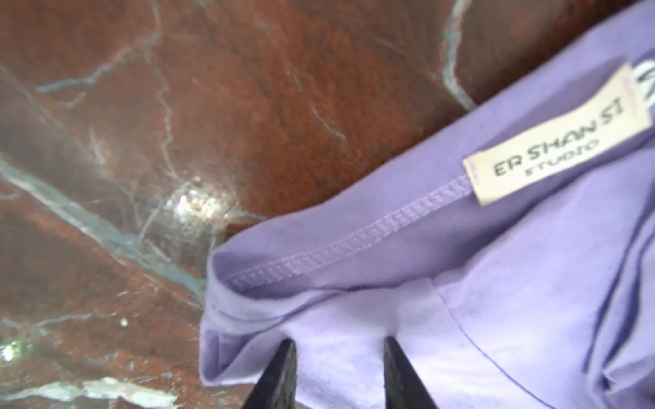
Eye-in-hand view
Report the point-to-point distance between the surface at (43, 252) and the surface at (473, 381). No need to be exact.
15 centimetres
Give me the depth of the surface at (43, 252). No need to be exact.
7 centimetres
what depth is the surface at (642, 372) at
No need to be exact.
10 centimetres
